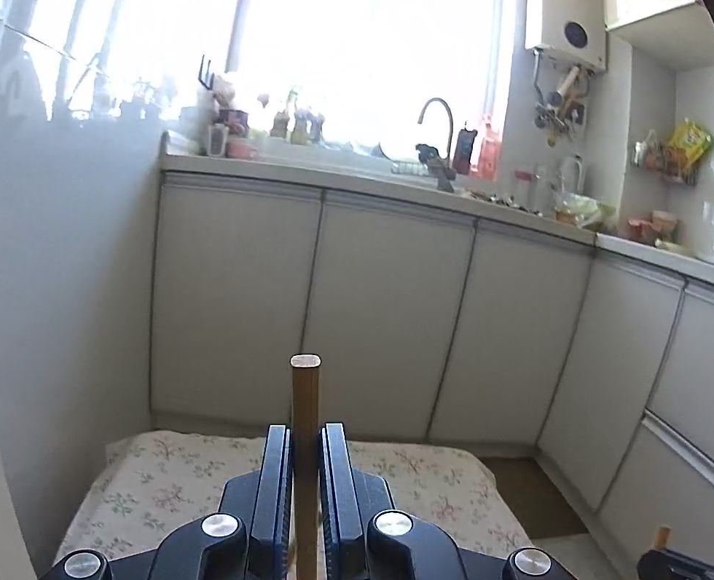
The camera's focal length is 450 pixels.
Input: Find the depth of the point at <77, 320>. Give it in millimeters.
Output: About 635 millimeters.
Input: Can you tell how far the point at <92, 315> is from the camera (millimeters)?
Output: Roughly 696 millimeters from the viewpoint.
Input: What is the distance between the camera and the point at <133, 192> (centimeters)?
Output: Around 83.6 centimeters.
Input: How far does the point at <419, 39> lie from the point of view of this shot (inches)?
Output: About 65.1 inches.
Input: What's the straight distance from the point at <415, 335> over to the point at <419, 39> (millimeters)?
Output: approx 1259 millimeters
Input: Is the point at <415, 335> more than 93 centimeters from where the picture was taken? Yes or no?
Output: yes
